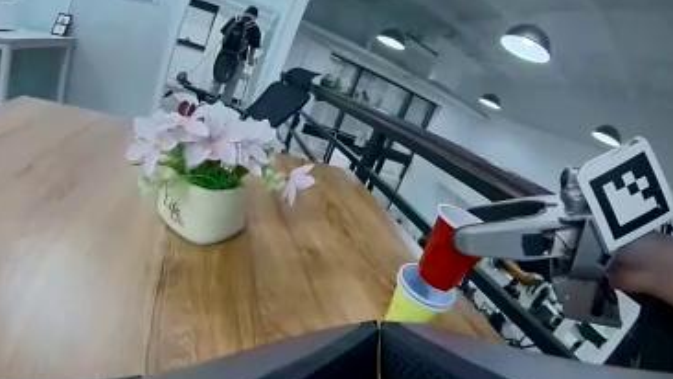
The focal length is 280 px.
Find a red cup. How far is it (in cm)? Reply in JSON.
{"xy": [444, 267], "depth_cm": 27.3}
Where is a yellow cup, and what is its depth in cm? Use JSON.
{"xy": [416, 302], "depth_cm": 29.7}
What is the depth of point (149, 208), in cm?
34.2
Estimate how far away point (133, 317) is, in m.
0.20
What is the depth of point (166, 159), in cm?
27.8
